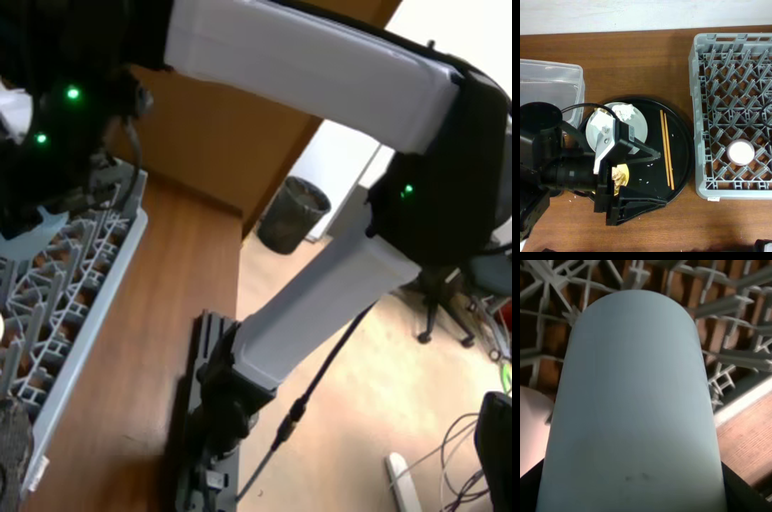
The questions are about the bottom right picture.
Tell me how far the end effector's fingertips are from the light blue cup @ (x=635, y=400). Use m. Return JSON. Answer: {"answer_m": 0.039}
